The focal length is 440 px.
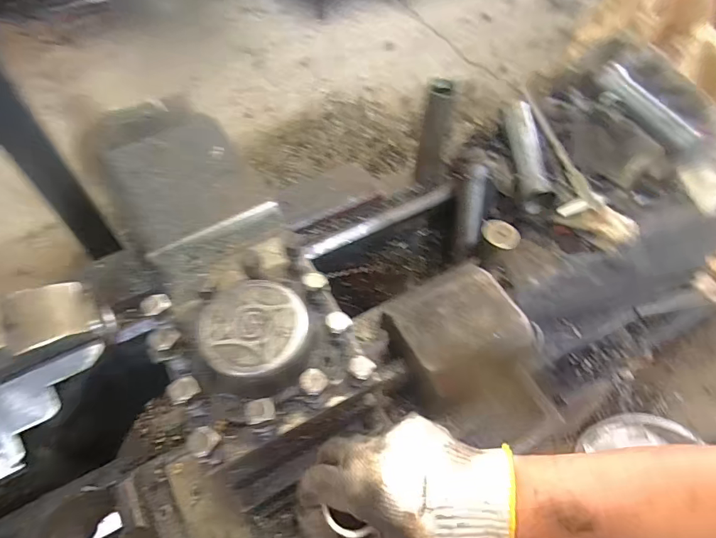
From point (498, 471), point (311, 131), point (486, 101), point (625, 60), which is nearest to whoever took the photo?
point (498, 471)

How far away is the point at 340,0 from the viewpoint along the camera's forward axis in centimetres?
237.8

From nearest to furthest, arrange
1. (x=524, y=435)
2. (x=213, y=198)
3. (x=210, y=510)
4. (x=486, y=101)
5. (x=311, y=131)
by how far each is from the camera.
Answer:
(x=210, y=510) < (x=524, y=435) < (x=213, y=198) < (x=311, y=131) < (x=486, y=101)

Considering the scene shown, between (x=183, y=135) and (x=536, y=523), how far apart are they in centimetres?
66.2

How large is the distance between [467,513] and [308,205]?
0.519 metres

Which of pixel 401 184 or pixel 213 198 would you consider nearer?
pixel 213 198

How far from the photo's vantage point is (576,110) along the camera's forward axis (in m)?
0.727

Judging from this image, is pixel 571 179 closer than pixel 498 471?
No

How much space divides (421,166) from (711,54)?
1219 millimetres

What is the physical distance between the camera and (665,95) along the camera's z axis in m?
0.815

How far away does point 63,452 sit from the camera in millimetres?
611

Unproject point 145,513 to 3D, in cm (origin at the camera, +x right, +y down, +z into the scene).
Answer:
(-22.6, 25.9, 47.1)

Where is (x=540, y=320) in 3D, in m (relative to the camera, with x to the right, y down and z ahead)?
(0.280, 0.078, 0.680)

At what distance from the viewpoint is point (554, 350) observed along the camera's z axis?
2.352 ft

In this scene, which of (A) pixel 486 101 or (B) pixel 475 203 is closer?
(B) pixel 475 203

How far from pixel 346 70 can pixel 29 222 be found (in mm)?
1590

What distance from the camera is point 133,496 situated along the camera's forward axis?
18.77 inches

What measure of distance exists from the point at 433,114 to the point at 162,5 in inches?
86.48

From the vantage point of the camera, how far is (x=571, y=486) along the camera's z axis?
29.1cm

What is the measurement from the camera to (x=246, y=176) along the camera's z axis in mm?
672

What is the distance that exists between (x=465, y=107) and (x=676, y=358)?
1.435 meters

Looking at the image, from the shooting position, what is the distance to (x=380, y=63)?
7.393 ft

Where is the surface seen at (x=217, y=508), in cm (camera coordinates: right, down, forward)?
(-14.8, 25.3, 46.9)
